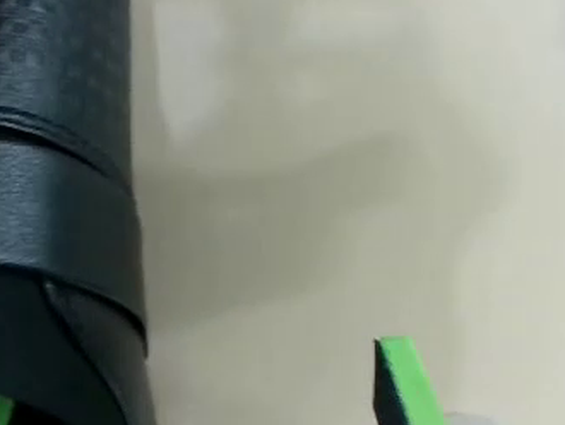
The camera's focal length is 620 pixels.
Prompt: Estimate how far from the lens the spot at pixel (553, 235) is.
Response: 21.4 centimetres

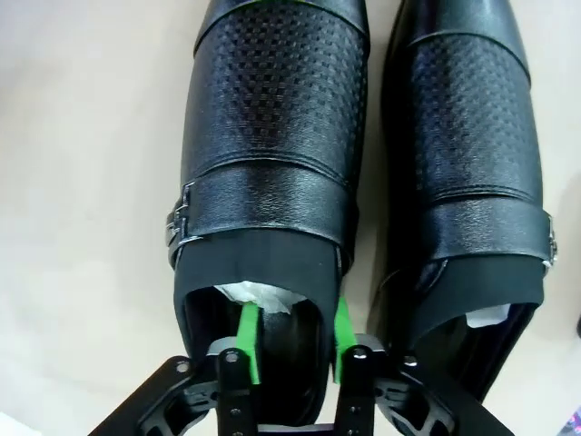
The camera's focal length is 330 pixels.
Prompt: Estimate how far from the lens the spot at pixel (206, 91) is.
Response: 12.2 centimetres

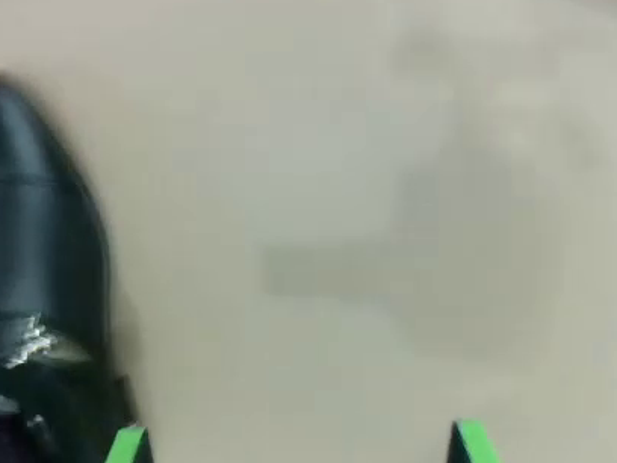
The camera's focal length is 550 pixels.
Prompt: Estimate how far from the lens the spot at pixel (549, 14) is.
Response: 25.6 centimetres

